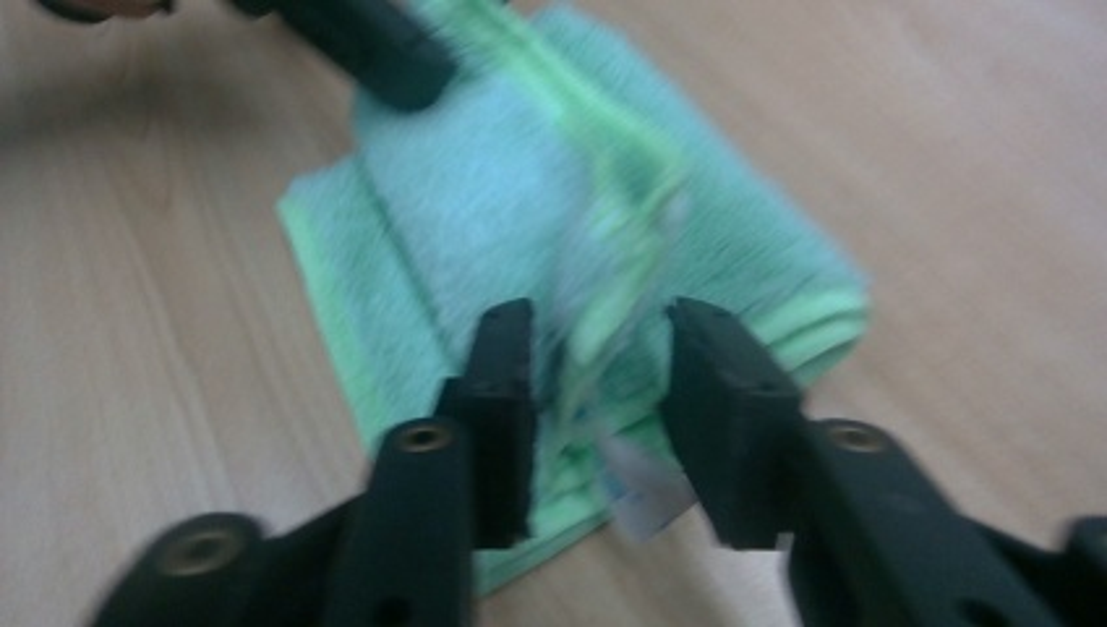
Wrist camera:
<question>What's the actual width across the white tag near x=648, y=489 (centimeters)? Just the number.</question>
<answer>1.2</answer>
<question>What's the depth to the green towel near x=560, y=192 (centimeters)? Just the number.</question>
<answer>12.0</answer>
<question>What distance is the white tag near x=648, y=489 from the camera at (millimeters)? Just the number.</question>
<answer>105</answer>
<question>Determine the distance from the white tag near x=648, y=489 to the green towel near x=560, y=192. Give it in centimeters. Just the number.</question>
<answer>6.2</answer>
